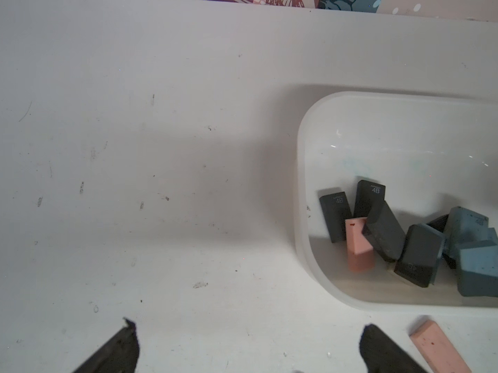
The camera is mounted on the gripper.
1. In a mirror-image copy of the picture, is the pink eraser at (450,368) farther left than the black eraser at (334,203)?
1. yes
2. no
1. yes
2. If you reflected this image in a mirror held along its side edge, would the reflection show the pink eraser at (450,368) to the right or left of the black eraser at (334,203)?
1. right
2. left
2. left
